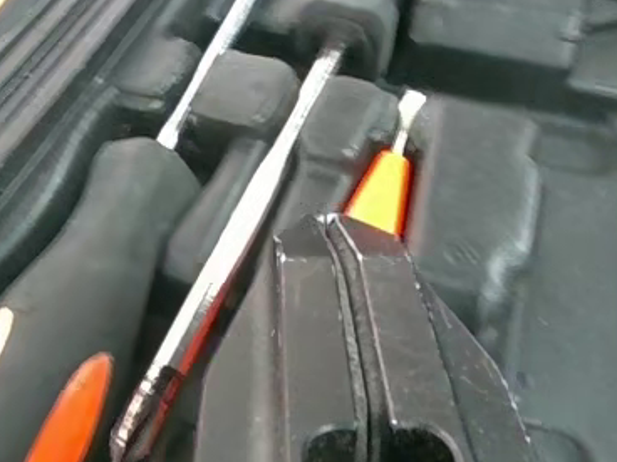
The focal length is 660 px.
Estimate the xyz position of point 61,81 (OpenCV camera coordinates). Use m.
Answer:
(-0.045, -0.027, 0.116)

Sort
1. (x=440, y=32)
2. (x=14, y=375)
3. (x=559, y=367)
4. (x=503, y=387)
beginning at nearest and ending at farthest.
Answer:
1. (x=503, y=387)
2. (x=14, y=375)
3. (x=559, y=367)
4. (x=440, y=32)

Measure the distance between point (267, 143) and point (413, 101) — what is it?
0.095 ft

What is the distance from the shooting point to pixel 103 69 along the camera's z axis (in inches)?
4.90

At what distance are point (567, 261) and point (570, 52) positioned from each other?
1.73 inches

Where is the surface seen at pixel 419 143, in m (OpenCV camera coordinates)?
(0.019, -0.015, 0.117)

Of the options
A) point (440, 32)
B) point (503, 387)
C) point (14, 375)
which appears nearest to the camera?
point (503, 387)

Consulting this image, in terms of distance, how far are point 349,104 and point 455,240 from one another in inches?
1.35

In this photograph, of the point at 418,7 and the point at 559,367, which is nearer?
the point at 559,367

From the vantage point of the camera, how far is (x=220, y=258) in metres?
0.106

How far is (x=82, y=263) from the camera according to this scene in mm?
100

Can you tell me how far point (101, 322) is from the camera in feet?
0.313

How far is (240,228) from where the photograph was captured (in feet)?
0.353

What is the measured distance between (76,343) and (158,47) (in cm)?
6.5

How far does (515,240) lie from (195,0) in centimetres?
8.6

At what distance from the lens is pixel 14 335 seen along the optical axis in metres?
0.092

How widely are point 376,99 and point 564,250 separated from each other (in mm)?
44

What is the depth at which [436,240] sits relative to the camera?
0.334 feet

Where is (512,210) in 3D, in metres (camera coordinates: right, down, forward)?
(0.032, -0.003, 0.107)

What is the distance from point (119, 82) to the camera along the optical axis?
0.124m

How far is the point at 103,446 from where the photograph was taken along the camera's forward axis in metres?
0.096

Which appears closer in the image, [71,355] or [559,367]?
[71,355]

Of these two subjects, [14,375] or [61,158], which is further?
[61,158]
